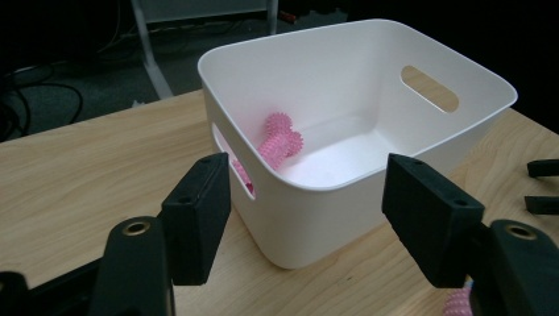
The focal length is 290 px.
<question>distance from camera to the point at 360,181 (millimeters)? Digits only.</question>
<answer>174</answer>
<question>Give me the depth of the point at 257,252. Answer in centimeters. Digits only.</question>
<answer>29.0</answer>
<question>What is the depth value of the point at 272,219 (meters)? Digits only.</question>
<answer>0.209</answer>
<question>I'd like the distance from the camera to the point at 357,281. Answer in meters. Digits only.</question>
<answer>0.280</answer>
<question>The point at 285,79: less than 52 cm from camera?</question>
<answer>Yes.</answer>
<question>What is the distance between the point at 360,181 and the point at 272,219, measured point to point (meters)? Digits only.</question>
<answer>0.072</answer>
